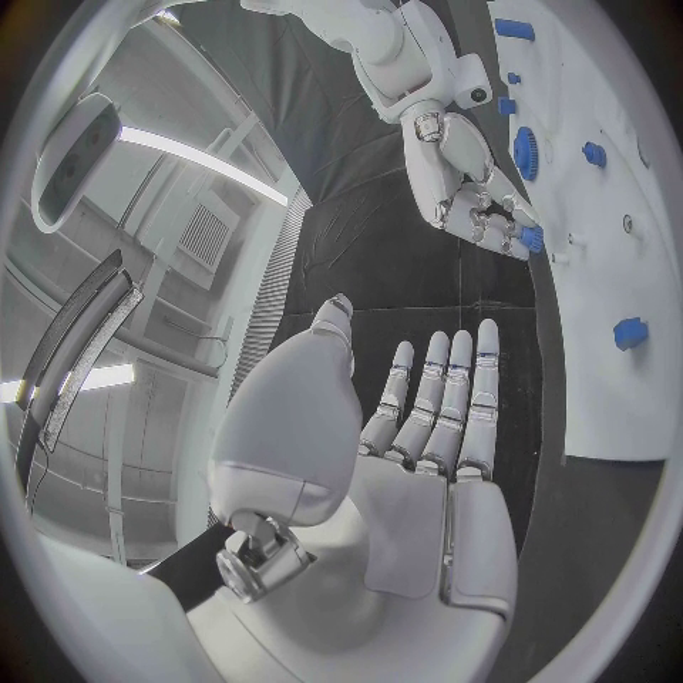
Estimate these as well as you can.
Operator: Is point column 255, row 238 less than 1 m from the camera?
Robot: no
Operator: If you stretched a string from point column 207, row 323 straight to point column 255, row 238, how long would it be (meters)?
Robot: 1.08 m
Operator: Is distance camera to point column 312, row 147 smaller than 0.8 m?
Robot: no
